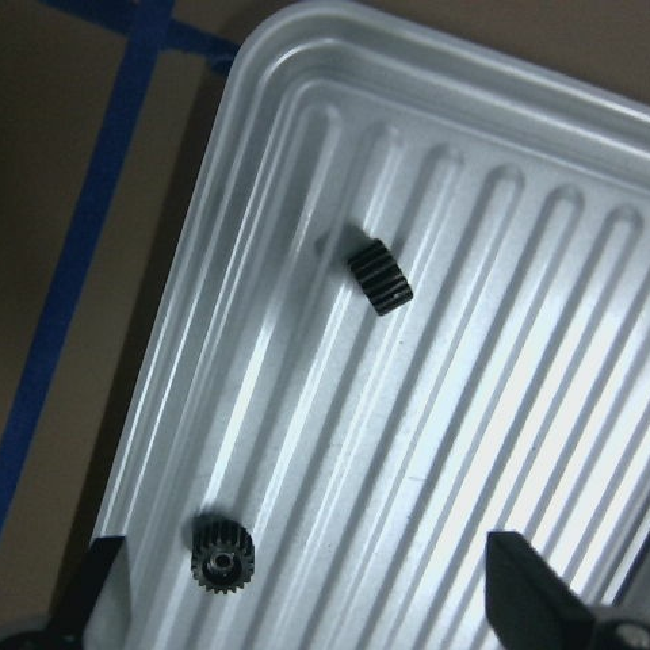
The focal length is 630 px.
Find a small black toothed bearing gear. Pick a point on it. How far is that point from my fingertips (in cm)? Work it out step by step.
Where the fingertips would meet: pixel (303, 551), depth ≈ 16.0 cm
Small black toothed bearing gear: pixel (222, 551), depth ≈ 21.7 cm
Ahead = object depth - fingertip depth = 21.7 - 16.0 = 5.7 cm
Right of the fingertips ≈ -2.4 cm
Down from the fingertips ≈ 2.0 cm
Straight-line distance = sqrt(ahead^2 + right^2 + down^2) = sqrt(5.7^2 + (-2.4)^2 + 2.0^2) = 6.5 cm
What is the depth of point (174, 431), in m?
0.22
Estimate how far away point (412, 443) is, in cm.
21.7
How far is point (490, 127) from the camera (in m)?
0.19
